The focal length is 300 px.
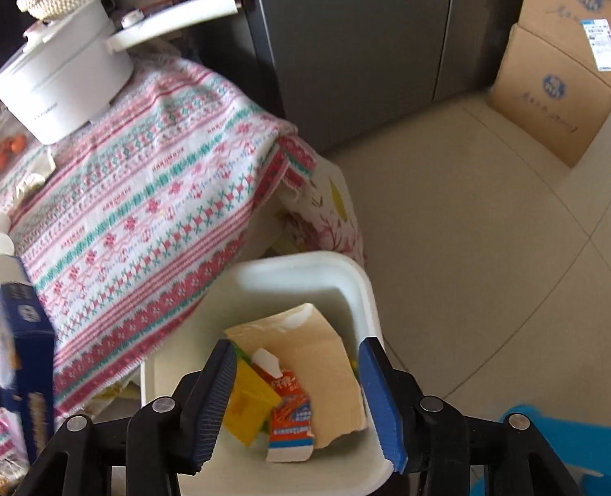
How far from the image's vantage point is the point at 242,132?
0.28m

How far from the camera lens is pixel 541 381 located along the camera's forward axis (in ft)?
1.44

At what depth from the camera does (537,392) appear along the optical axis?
1.414 feet

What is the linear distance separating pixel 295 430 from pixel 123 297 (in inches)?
9.30

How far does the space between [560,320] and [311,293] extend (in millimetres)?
582

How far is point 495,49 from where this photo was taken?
0.65 meters

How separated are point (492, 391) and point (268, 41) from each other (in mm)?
688

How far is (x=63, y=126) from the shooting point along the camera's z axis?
34.0 cm

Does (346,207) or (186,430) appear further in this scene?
(346,207)

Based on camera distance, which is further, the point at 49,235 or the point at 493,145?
the point at 493,145

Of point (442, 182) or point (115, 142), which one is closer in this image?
point (115, 142)

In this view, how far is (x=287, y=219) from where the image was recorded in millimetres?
407

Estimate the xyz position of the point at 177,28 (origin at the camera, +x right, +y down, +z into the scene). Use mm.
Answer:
(-180, -318, 331)

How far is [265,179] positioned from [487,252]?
0.52 metres

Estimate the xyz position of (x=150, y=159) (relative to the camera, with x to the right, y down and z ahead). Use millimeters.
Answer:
(-172, -101, 305)

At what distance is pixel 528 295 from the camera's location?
52.2 cm

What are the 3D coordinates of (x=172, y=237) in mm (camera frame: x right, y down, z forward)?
(-112, -10, 245)

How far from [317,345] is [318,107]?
0.41 metres

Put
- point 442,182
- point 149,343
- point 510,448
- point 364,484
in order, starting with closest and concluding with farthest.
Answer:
point 510,448
point 364,484
point 149,343
point 442,182

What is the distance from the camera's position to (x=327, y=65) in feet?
1.49

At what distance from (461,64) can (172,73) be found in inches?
27.38

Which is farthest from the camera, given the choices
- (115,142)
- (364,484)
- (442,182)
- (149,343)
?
(442,182)

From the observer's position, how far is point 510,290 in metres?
0.53
